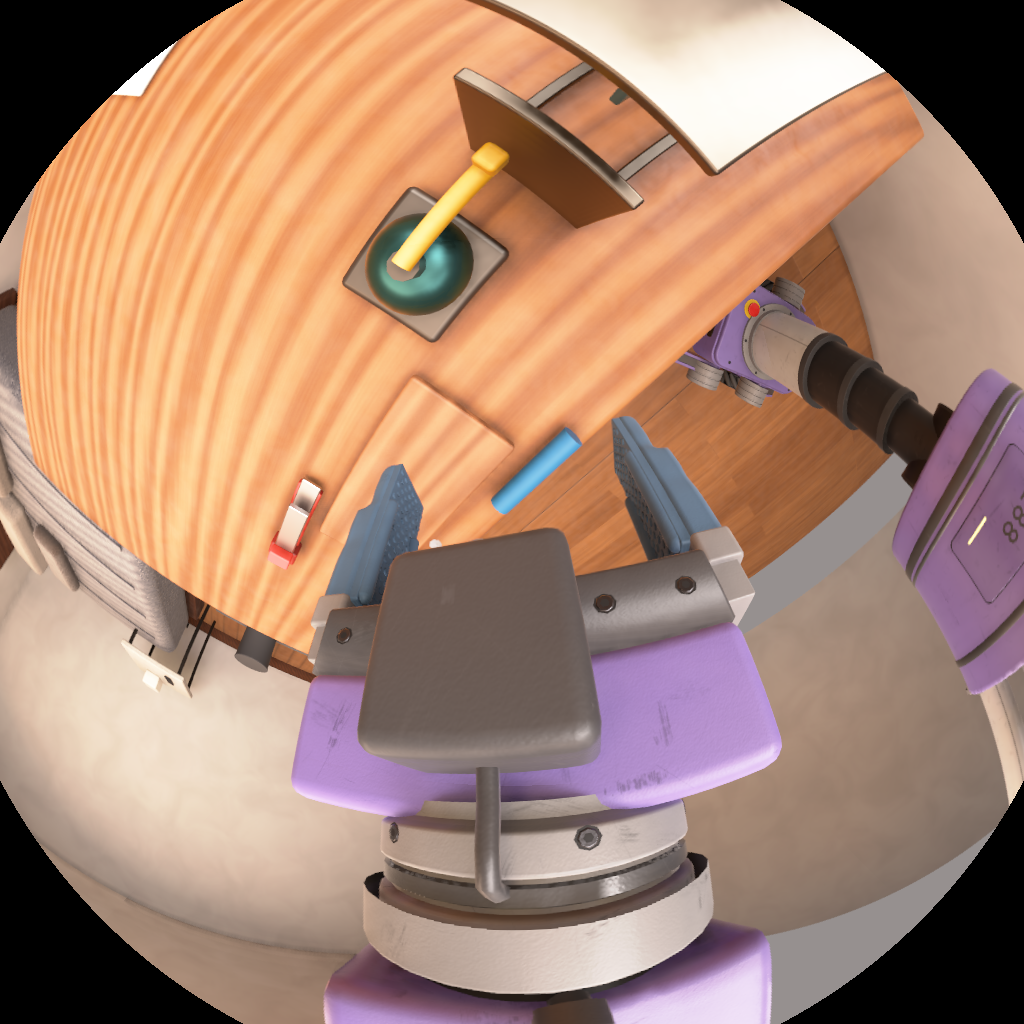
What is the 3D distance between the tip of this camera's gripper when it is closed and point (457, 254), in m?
0.182

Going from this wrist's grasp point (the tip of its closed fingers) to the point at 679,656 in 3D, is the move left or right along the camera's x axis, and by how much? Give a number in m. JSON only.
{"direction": "right", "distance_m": 0.031}

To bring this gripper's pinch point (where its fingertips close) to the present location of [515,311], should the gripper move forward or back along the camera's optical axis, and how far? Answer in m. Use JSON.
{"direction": "forward", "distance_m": 0.121}

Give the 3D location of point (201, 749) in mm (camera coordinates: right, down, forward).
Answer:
(-2404, 1839, 1459)

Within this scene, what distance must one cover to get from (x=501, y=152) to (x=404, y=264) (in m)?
0.096

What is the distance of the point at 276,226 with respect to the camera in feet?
0.629

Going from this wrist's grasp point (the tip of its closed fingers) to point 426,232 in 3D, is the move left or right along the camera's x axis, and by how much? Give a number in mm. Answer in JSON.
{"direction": "left", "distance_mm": 53}

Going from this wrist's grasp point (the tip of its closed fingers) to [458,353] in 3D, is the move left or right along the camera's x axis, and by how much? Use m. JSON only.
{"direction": "left", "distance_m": 0.050}

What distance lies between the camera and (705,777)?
0.122ft

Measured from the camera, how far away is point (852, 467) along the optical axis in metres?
1.326

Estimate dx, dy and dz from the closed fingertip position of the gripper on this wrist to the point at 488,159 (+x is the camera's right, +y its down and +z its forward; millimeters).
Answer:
(-13, -182, -30)

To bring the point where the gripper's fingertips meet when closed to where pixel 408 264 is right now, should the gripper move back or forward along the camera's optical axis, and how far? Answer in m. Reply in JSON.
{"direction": "forward", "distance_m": 0.021}

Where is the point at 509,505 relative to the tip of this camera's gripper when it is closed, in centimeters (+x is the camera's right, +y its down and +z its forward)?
(-0.2, 1.4, 23.6)

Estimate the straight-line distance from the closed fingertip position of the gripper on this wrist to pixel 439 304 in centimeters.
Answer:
17.6

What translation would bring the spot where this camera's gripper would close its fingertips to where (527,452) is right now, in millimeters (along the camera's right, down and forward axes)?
(18, -44, 221)

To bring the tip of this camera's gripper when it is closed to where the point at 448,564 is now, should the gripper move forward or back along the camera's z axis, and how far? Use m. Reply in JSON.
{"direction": "back", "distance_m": 0.102}

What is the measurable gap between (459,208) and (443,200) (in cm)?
1.2

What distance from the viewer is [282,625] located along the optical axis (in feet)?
2.023

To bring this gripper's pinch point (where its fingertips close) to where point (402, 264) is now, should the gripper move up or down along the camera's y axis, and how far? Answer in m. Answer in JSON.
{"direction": "up", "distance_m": 0.137}

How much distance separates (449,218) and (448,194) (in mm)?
17
